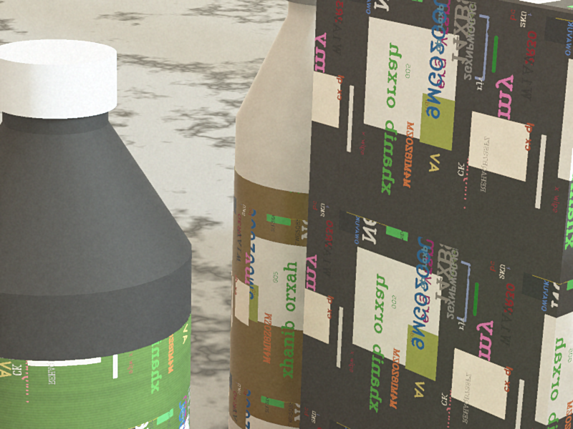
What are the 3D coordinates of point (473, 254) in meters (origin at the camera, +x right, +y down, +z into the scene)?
(0.051, 0.011, 0.402)

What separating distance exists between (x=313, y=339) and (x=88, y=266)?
0.409ft

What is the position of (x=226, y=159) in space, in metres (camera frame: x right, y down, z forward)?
(-0.036, -0.033, 0.886)

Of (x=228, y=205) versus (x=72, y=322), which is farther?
(x=228, y=205)

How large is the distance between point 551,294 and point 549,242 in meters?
0.014

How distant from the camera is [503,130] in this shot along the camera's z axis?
387 millimetres

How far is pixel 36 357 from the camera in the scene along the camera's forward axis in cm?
34.9

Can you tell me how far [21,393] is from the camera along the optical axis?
0.352m

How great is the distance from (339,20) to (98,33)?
0.841 m

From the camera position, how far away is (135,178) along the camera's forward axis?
1.199ft

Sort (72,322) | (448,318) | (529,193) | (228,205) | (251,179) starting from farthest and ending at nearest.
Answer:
(228,205) > (251,179) > (448,318) > (529,193) > (72,322)

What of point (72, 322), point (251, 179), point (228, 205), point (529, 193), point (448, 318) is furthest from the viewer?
point (228, 205)

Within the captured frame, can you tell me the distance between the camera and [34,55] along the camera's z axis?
356 millimetres

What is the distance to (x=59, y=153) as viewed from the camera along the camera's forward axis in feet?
1.159

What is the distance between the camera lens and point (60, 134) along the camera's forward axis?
0.354m

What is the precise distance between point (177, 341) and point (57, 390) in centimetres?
3.4

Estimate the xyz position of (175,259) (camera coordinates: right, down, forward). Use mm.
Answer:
(-27, 11, 365)

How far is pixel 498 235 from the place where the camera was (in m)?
0.395

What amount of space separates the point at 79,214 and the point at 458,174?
109mm

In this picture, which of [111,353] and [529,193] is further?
[529,193]

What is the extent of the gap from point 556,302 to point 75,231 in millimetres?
126

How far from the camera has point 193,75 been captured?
1101mm
